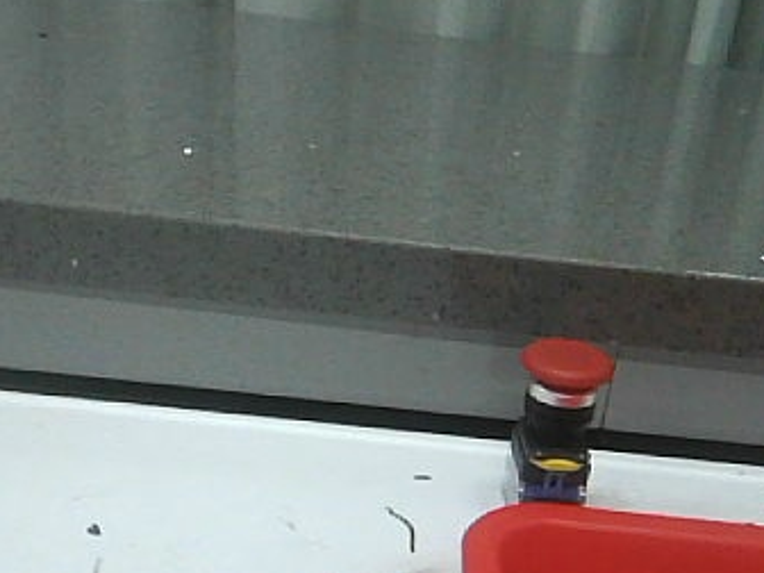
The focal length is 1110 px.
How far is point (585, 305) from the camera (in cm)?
52.7
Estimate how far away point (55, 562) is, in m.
0.430
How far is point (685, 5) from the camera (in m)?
1.111
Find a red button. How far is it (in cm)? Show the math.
Position in the image: (565, 364)
Endpoints: (526, 366), (615, 366)
Apparent size = 615 - 526 = 89 px
Real size ≈ 3.7 cm
Distance from the camera = focal length * real size / apparent size = 1110 * 3.7 / 89 = 46.1 cm
